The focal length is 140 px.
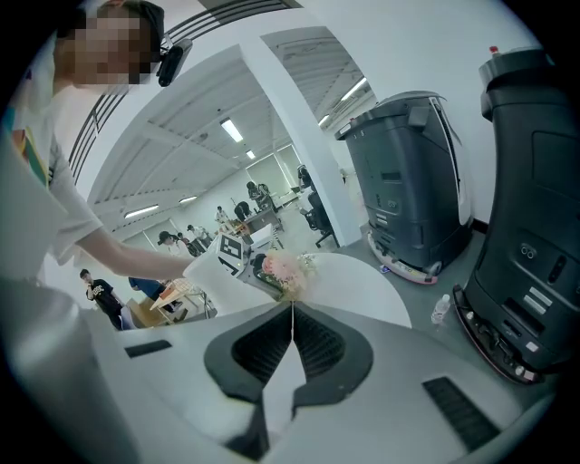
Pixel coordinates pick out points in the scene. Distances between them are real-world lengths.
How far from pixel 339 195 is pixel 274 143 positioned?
4505 millimetres

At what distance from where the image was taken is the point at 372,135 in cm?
53.2

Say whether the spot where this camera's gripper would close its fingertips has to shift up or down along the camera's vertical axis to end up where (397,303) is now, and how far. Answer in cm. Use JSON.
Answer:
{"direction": "down", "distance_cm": 6.7}

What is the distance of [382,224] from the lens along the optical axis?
84.3cm

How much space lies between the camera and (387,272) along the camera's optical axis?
90.8 cm

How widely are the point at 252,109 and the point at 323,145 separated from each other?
2.50 metres

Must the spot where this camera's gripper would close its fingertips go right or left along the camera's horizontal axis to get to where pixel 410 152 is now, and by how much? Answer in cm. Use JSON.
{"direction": "right", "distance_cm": 53.5}

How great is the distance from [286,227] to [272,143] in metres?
3.25

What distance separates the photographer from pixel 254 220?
3665 mm

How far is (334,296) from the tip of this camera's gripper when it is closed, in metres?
0.22

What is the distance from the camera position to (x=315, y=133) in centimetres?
99.1

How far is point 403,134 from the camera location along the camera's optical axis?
41.8cm

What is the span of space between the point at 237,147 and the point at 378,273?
4.92 m

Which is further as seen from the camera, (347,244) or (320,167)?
(347,244)

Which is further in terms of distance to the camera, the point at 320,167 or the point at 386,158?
the point at 320,167

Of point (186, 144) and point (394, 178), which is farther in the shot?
point (186, 144)

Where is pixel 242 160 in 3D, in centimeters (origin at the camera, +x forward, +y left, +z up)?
(450.7, 180.9, 263.4)

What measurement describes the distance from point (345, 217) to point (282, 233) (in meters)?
2.38

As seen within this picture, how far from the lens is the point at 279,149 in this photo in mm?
4582

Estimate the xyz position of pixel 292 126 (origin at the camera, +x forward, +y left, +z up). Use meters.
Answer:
(0.965, -0.001, 0.879)

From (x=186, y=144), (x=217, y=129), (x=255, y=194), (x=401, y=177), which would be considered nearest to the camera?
(x=401, y=177)

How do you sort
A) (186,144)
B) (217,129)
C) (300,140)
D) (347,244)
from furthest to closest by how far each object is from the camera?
1. (217,129)
2. (186,144)
3. (347,244)
4. (300,140)

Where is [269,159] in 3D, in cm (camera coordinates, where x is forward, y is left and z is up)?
(466.2, 82.7, 269.0)

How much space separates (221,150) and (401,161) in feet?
14.38

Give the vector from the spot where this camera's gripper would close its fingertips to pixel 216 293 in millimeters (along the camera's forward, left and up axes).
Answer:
(74, 107, -37)

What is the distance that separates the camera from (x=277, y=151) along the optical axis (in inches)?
181.22

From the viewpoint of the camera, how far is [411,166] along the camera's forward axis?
47.2cm
